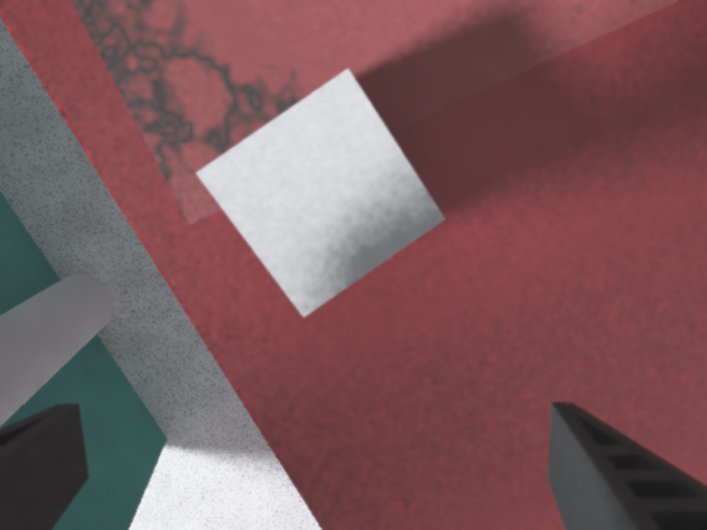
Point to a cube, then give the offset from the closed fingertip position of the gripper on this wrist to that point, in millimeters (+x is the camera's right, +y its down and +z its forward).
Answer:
(323, 193), offset (0, -55, 40)

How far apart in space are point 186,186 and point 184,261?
1.00 inches

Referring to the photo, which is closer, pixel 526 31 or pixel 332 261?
pixel 332 261

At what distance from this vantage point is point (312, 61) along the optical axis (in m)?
0.206

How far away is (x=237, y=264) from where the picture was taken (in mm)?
216

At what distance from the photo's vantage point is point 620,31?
8.43 inches

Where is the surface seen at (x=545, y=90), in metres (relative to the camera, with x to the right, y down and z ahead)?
(0.067, -0.061, 0.215)

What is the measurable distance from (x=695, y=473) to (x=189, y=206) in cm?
22.6

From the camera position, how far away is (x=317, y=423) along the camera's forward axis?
9.06 inches

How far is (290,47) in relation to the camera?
205 mm

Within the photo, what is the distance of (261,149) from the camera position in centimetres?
16.3

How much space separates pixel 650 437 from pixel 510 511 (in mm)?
64

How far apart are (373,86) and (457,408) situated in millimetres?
122

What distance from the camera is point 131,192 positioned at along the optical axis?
8.22 inches

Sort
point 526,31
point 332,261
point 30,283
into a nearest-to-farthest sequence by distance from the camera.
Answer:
point 332,261, point 526,31, point 30,283

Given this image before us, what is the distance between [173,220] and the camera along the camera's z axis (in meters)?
0.212

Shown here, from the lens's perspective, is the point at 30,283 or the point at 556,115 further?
the point at 30,283

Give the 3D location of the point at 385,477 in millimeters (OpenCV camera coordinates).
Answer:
(12, 81, 237)
